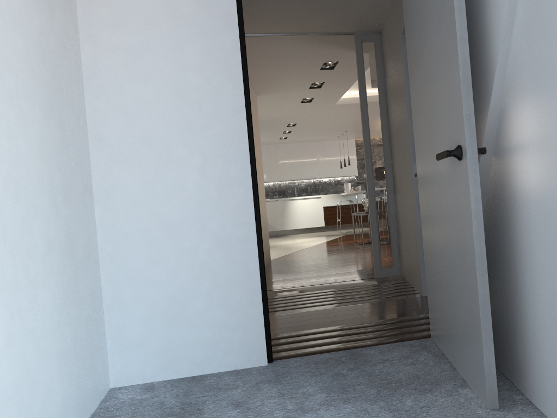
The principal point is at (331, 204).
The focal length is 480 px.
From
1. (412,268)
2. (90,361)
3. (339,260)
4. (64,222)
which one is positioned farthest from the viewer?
(339,260)

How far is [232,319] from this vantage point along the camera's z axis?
245 centimetres

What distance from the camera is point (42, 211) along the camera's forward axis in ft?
5.61

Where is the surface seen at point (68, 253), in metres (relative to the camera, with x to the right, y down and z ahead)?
(-1.06, 0.20, 1.93)

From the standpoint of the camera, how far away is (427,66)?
7.36 feet

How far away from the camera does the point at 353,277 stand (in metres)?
5.05

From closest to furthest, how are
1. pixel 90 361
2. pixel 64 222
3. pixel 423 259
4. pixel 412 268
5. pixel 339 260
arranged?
pixel 64 222 → pixel 90 361 → pixel 423 259 → pixel 412 268 → pixel 339 260

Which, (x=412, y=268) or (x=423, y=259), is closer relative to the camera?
(x=423, y=259)

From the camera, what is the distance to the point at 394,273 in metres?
4.91

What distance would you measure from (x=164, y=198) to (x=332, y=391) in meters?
1.23

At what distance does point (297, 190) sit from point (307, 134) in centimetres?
222

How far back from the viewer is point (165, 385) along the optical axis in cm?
231

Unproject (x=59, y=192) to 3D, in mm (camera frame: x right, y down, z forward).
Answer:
(-1071, -47, 1884)

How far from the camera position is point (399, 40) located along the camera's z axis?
12.8 ft

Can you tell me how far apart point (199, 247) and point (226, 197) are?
0.29 metres

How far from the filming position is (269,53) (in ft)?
17.3

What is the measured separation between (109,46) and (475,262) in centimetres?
199

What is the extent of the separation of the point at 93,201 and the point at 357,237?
8.23 metres

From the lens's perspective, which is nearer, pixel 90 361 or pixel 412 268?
pixel 90 361

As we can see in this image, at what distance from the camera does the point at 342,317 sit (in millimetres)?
3372

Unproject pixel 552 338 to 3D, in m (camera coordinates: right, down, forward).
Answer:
(0.73, 0.45, 1.59)

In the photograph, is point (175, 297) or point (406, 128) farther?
point (406, 128)

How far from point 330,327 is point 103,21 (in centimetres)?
217
